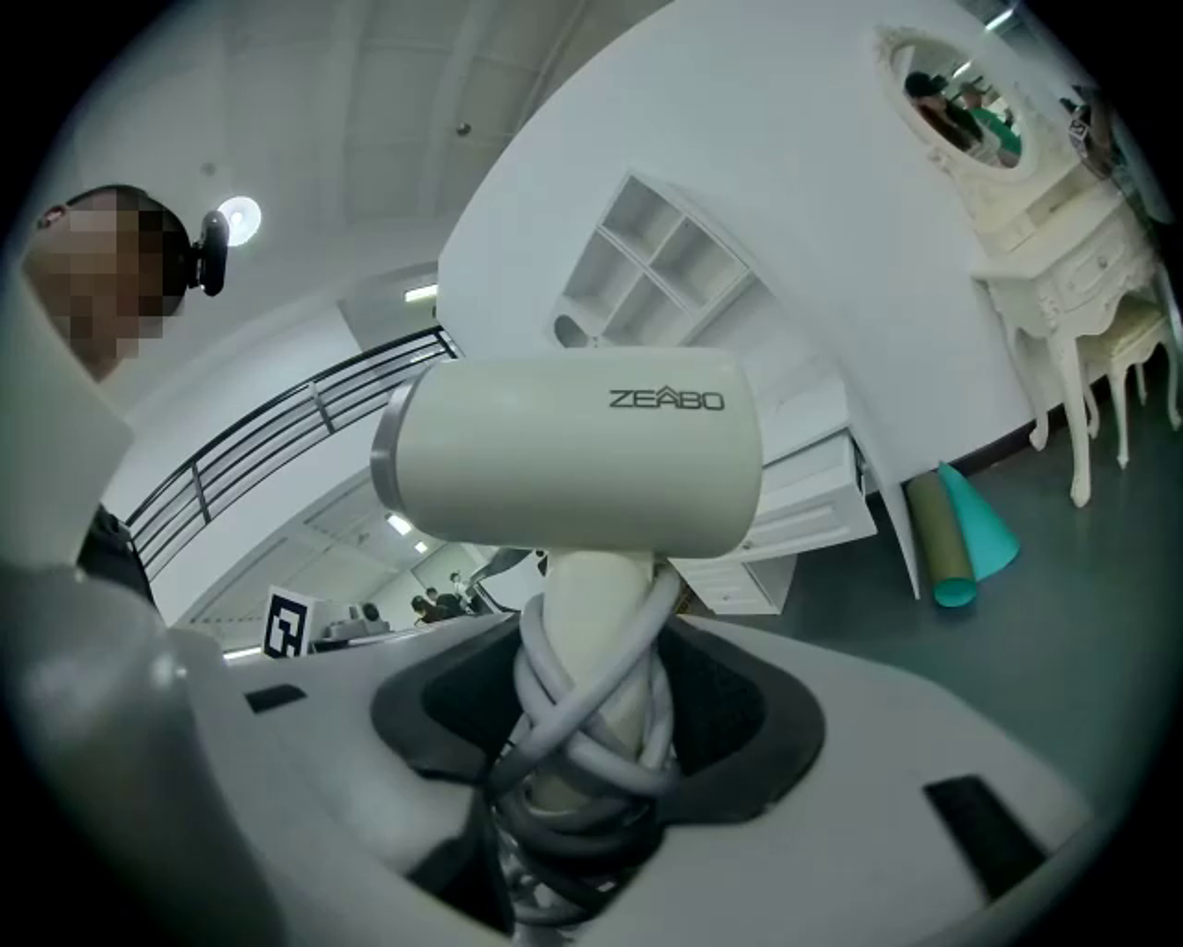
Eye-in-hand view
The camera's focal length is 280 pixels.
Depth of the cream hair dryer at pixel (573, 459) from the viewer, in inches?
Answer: ~3.2 inches
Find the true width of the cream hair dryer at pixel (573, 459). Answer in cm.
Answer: ~6.9 centimetres
